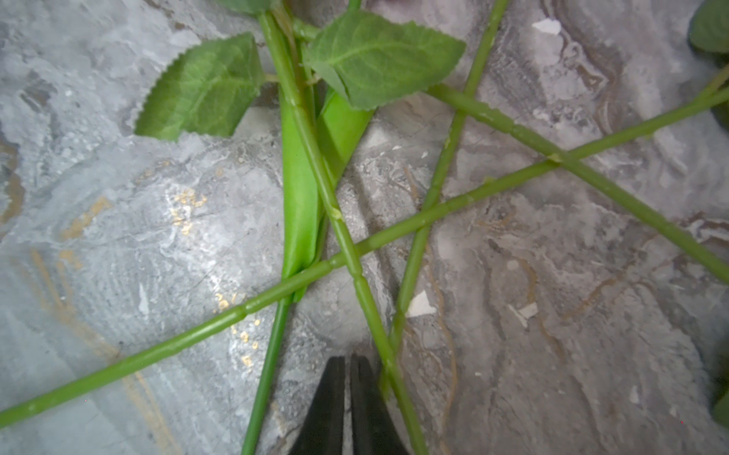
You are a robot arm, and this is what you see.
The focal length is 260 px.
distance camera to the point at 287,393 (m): 0.105
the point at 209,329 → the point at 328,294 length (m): 0.046
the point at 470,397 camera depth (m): 0.109
